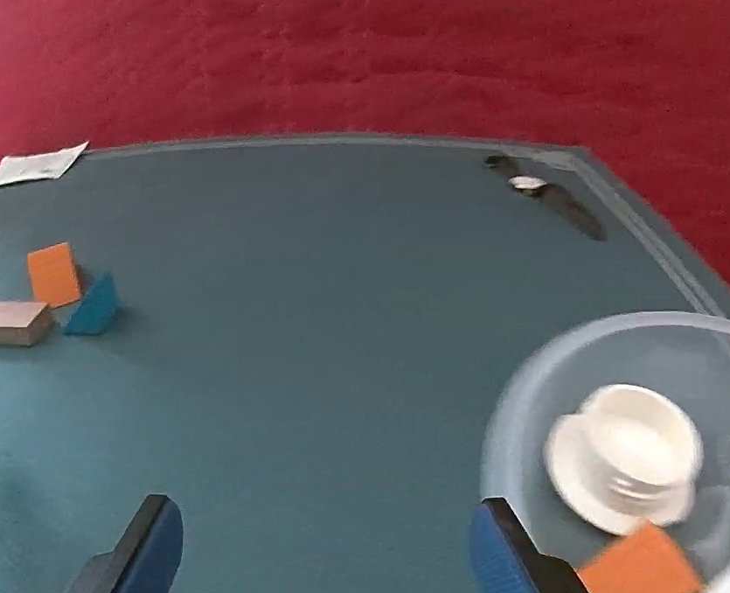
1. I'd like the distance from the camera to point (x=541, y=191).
about 0.46 meters
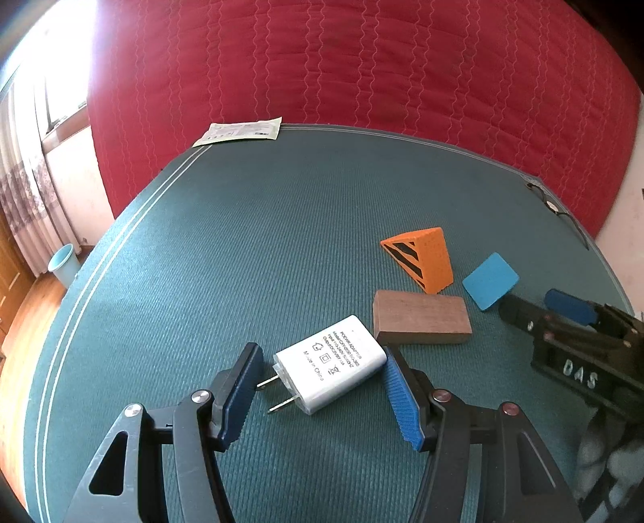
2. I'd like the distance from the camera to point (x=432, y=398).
about 0.07 meters
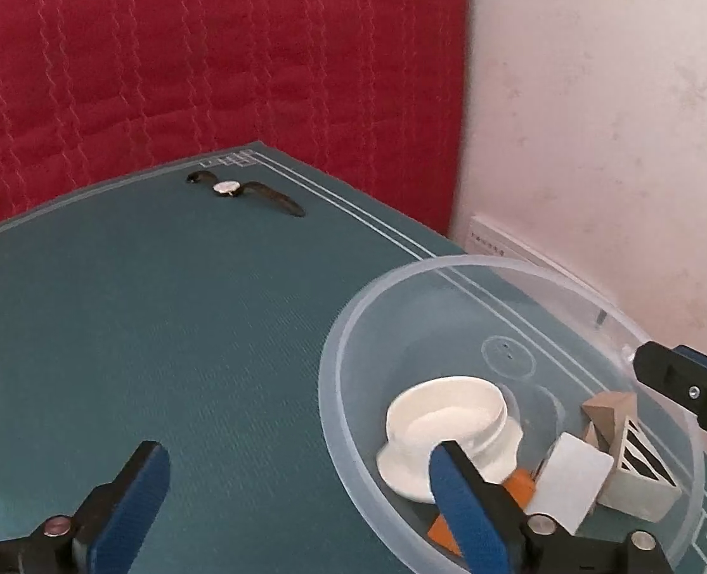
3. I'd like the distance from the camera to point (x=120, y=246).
about 0.31 meters
